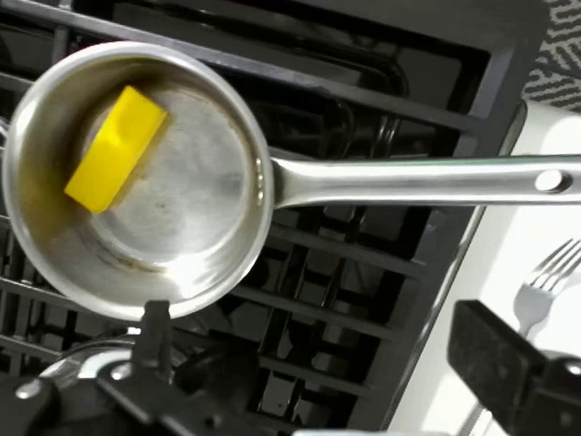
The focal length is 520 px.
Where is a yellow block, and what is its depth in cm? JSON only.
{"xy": [115, 149], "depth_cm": 33.6}
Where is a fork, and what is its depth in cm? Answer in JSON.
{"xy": [540, 290], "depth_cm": 41.0}
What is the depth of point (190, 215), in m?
0.370
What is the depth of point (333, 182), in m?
0.306
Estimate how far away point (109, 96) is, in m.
0.341
